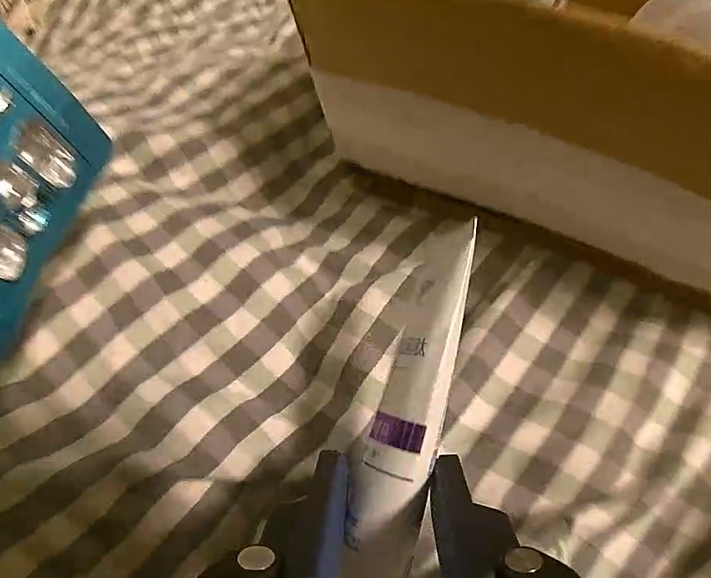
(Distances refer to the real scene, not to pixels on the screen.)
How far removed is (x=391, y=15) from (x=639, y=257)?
0.12 m

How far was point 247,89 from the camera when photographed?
0.770 ft

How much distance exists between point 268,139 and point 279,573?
0.20 m

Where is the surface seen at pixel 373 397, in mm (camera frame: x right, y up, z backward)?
(6, -36, -156)

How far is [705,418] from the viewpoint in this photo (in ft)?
0.41

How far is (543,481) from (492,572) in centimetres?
6.6

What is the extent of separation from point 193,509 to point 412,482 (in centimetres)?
6.8

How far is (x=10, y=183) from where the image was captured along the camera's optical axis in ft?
0.30

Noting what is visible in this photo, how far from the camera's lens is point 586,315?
0.16 m

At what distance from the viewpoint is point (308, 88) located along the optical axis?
9.59 inches

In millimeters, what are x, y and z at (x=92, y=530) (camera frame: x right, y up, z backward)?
(-76, -65, -109)

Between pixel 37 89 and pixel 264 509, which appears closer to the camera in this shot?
pixel 37 89

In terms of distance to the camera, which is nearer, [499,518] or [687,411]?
[499,518]

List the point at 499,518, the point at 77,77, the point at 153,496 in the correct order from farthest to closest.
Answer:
the point at 77,77 > the point at 153,496 > the point at 499,518

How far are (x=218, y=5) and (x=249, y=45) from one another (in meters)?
0.09

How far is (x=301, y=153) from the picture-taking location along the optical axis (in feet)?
0.76

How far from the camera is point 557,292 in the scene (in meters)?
0.17

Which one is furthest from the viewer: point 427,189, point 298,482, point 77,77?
point 77,77

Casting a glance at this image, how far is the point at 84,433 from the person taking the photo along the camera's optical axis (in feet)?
0.41

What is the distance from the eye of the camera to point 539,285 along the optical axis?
0.17 meters

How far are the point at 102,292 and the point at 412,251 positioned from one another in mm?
117

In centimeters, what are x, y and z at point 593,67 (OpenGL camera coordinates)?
(6.1, 6.1, -10.7)

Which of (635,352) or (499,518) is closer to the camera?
(499,518)
